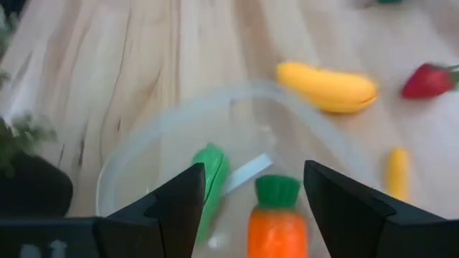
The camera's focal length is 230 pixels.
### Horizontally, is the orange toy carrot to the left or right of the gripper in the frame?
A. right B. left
A

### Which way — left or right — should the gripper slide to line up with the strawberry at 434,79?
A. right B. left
A

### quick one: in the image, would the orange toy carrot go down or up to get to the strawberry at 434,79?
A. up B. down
A

